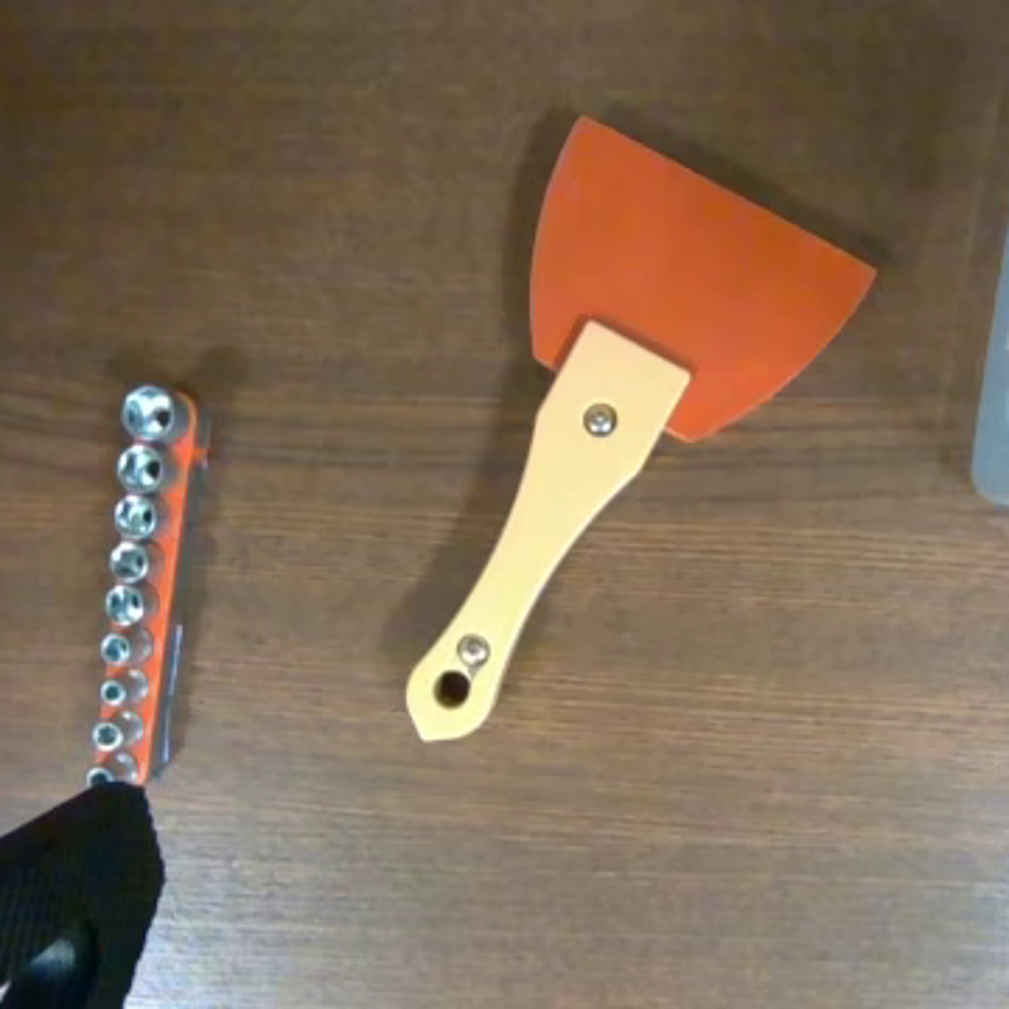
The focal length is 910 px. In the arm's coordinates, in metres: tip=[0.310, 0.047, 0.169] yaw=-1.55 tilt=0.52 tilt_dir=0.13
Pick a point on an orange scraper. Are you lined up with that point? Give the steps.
Orange scraper: pixel (693, 295)
Spot straight below the gripper: (625, 652)
Gap right in the picture ≈ 0.019 m
Gap up in the picture ≈ 0.104 m
Picture right, in the arm's axes = (cos(yaw), sin(yaw)) = (cos(-1.55), sin(-1.55)) = (0.021, -1.000)
Picture up, in the arm's axes = (-sin(yaw), cos(yaw)) = (1.000, 0.021)
Move = gap right · picture right + gap up · picture up = 0.019 · (0.021, -1.000) + 0.104 · (1.000, 0.021) = (0.104, -0.017) m
New position = tip + move = (0.310, 0.047) + (0.104, -0.017) = (0.414, 0.030) m
Length of the move = √(0.104² + (-0.017)²) = 0.105 m
Lined up (within 0.02 m)? 0.105 ≥ 0.02, so no
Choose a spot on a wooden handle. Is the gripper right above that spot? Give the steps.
Wooden handle: pixel (620, 388)
Spot straight below the gripper: (625, 652)
Gap right in the picture ≈ -0.001 m
Gap up in the picture ≈ 0.076 m
Picture right, in the arm's axes = (cos(yaw), sin(yaw)) = (cos(-1.55), sin(-1.55)) = (0.021, -1.000)
Picture up, in the arm's axes = (-sin(yaw), cos(yaw)) = (1.000, 0.021)
Move = gap right · picture right + gap up · picture up = -0.001 · (0.021, -1.000) + 0.076 · (1.000, 0.021) = (0.076, 0.003) m
New position = tip + move = (0.310, 0.047) + (0.076, 0.003) = (0.386, 0.050) m
Length of the move = √(0.076² + 0.003²) = 0.076 m
Lined up (within 0.02 m)? 0.076 ≥ 0.02, so no
